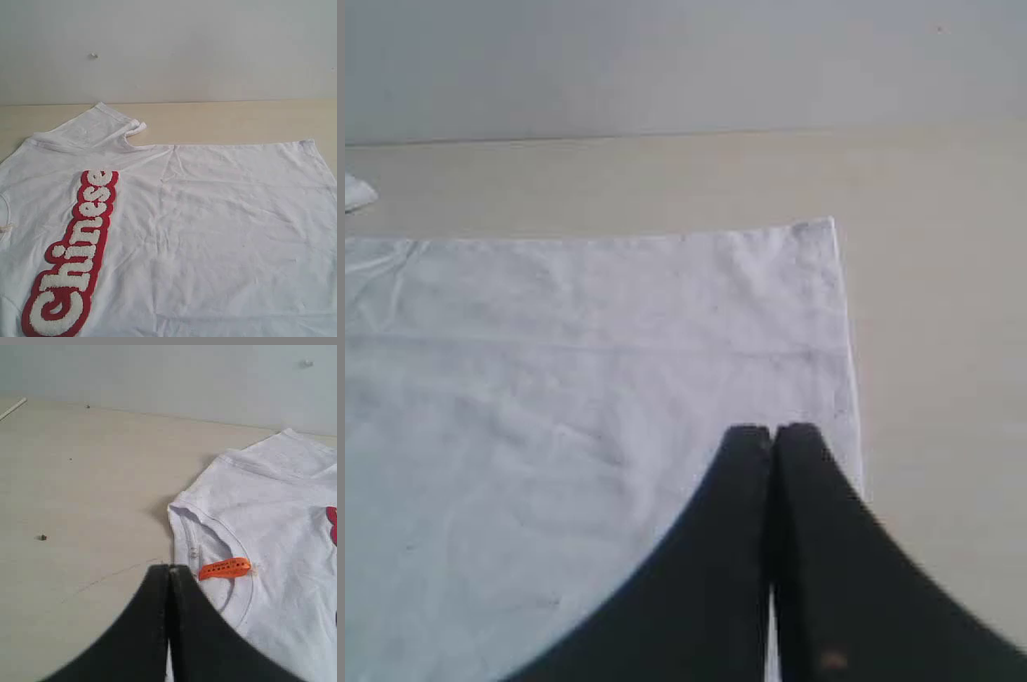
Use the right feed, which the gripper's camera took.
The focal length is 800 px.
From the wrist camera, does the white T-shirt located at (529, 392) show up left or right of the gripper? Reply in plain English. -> Compared with the jaws, the white T-shirt located at (529, 392) is off to the left.
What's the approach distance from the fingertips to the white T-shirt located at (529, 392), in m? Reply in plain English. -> The fingertips would draw level with the white T-shirt located at (529, 392) after a forward move of 0.264 metres.
